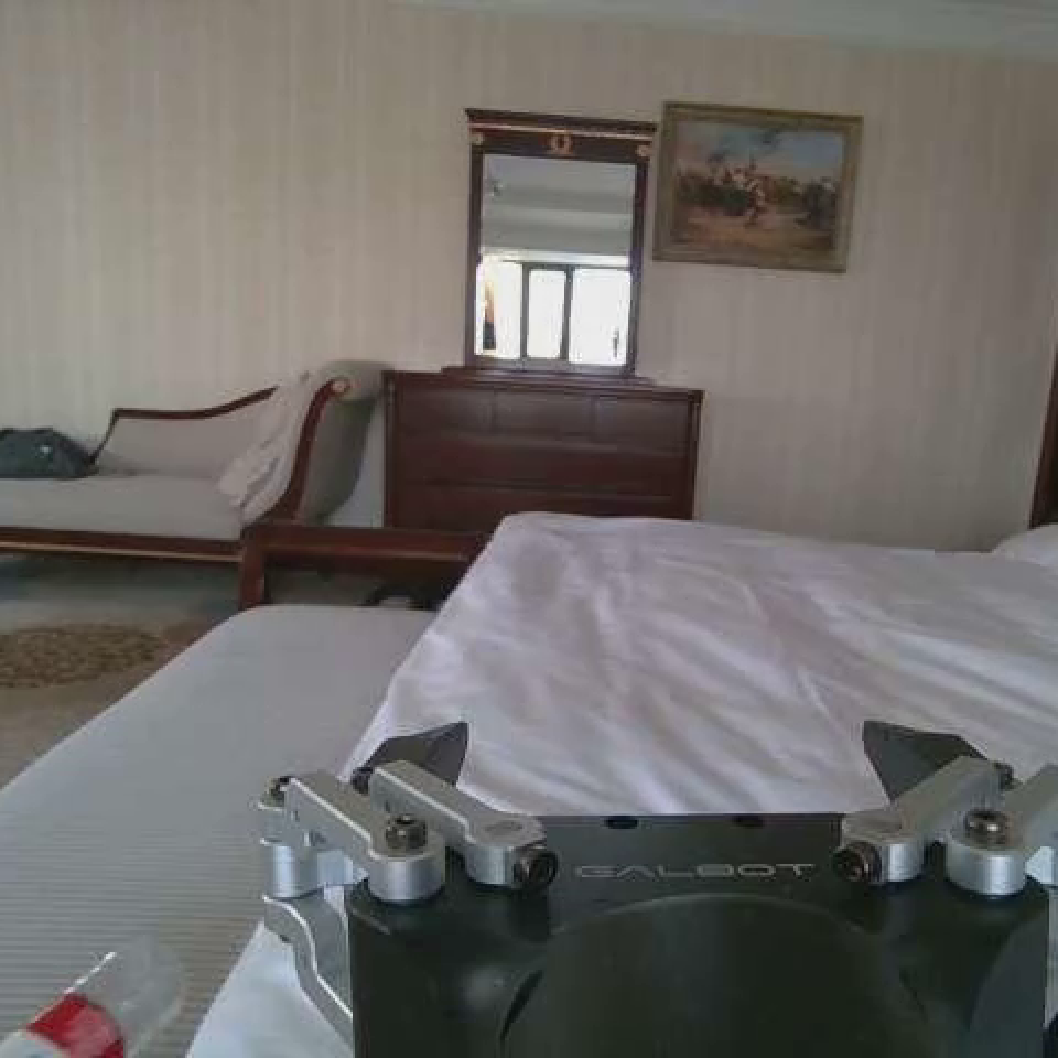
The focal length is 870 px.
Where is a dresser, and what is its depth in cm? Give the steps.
Pixel: (488, 446)
Edge pixels: (386, 451), (697, 451)
Size in pixels = 697 - 386 = 311 px
Physical size ≈ 113.6 cm
Distance = focal length × physical size / size in pixels = 870 × 113.6 / 311 = 317.8 cm
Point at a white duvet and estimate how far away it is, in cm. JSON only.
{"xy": [633, 666], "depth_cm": 93.9}
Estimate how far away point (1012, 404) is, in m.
3.705
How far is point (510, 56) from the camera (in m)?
3.356
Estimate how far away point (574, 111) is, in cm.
340.6
